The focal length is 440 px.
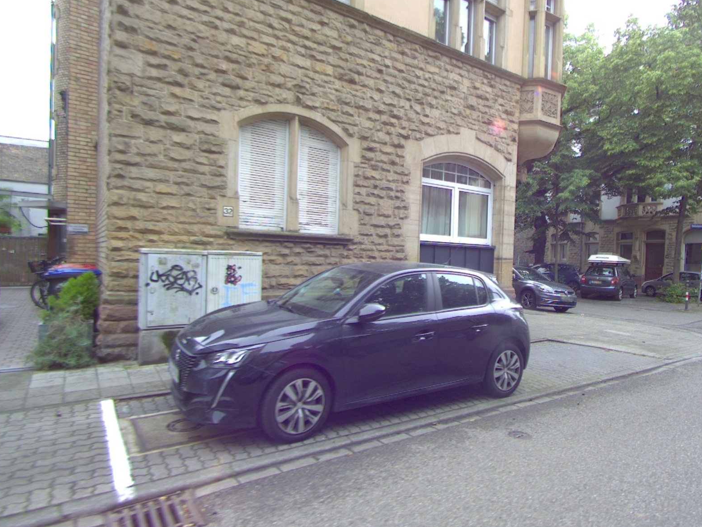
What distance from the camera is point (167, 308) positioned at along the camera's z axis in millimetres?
5830

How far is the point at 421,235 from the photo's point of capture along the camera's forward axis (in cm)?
886

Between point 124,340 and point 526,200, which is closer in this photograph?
point 124,340

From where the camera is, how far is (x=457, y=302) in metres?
4.74

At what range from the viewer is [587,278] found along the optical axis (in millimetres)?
18578

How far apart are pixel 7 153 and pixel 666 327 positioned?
188ft

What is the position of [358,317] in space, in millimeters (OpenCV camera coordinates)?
(75, 453, 3914)

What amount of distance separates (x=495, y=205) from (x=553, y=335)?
3.09 meters

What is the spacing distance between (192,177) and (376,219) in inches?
123

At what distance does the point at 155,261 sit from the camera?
18.9 feet

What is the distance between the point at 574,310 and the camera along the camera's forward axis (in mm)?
13021

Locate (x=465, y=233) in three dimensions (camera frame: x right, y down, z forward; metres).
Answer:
(2.52, -0.63, 9.52)

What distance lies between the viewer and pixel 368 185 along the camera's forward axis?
790 centimetres

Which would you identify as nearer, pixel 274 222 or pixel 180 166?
pixel 180 166

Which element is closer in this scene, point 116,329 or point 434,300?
point 434,300

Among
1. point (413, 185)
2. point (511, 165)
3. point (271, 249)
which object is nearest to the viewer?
point (271, 249)

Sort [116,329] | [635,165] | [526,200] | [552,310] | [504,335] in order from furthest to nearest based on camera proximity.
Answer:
[526,200]
[635,165]
[552,310]
[116,329]
[504,335]

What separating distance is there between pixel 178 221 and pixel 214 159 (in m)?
0.99

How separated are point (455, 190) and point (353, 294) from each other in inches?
251

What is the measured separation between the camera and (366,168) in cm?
782

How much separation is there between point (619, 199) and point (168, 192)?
31.6 m

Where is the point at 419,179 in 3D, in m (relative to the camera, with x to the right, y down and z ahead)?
(1.39, -1.63, 8.84)

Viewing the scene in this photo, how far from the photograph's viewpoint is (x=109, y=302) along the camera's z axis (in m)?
5.82
